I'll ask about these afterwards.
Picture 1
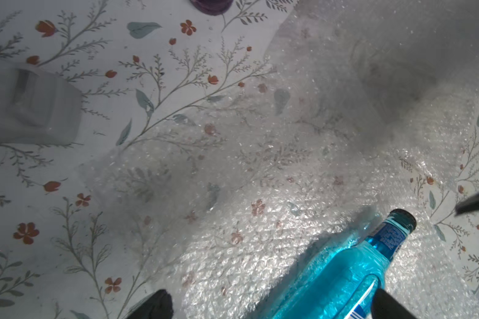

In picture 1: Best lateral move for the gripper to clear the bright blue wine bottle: left.
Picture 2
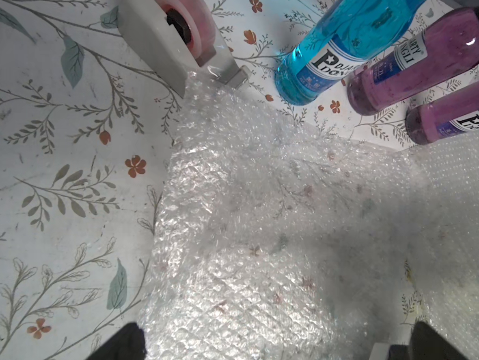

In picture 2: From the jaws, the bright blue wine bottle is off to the right as seen in the photo.
